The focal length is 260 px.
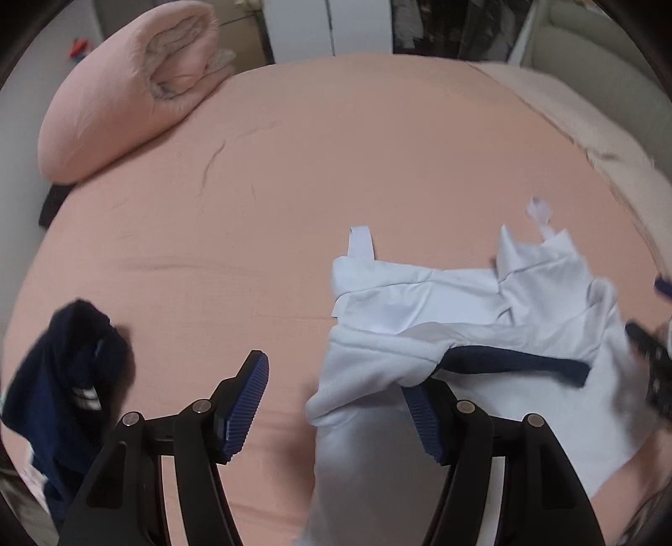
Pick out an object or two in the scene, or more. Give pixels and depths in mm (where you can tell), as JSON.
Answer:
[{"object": "dark navy garment", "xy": [63, 387]}, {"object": "navy band", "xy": [517, 362]}, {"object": "white garment", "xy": [454, 319], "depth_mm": 168}, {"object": "rolled pink duvet", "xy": [130, 84]}, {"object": "pink bed sheet", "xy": [294, 181], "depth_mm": 277}]

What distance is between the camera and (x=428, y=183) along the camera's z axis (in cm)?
25.5

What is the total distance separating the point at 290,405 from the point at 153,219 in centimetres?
30.4

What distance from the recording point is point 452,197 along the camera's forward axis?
0.24 m

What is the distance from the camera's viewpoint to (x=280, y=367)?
0.579ft

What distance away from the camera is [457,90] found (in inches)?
16.98

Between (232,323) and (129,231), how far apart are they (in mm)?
255

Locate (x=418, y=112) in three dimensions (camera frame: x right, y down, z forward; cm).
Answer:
(15.1, -30.7, 35.6)

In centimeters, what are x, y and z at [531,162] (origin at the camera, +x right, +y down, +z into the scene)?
(31.2, -19.8, 27.8)

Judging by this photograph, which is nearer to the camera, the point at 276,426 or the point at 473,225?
the point at 276,426

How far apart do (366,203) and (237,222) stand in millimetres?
134

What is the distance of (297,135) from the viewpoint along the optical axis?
13.28 inches

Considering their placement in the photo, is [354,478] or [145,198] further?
[145,198]

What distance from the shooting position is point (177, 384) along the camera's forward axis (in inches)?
6.88

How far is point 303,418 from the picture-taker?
157 millimetres

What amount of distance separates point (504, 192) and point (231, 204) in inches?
12.56

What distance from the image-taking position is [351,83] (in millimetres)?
460

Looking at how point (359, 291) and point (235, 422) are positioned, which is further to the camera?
point (359, 291)
